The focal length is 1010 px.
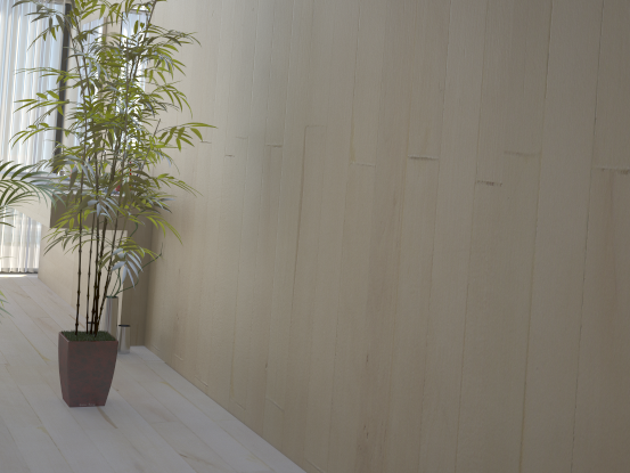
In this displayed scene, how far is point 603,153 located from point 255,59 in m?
2.12

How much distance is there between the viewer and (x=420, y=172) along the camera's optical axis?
2.88m

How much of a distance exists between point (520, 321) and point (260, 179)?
1.73 meters

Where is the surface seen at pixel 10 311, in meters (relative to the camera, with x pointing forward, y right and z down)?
(6.03, -1.80, 0.44)

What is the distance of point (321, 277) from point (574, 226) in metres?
1.30

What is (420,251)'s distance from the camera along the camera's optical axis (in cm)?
287

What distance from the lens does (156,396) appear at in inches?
171

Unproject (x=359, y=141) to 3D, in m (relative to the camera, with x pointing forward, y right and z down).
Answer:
(3.22, 0.14, -0.30)

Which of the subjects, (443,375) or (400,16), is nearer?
(443,375)

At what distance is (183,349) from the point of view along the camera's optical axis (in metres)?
4.75

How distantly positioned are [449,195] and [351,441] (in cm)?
92

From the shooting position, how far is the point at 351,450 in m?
3.22

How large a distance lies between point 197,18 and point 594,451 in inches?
125

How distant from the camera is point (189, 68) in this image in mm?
4836

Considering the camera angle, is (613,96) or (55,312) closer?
(613,96)

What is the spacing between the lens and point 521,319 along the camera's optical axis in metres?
2.45

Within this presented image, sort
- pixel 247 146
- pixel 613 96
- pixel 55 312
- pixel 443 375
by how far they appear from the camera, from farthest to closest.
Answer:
pixel 55 312
pixel 247 146
pixel 443 375
pixel 613 96

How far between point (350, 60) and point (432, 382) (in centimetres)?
111

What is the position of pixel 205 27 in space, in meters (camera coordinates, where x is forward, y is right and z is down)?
(4.64, -0.51, -0.97)

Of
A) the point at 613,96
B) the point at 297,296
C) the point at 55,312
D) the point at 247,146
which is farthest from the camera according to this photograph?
the point at 55,312

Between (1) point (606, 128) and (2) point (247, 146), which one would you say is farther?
(2) point (247, 146)

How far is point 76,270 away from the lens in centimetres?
627

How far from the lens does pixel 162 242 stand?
16.7 feet
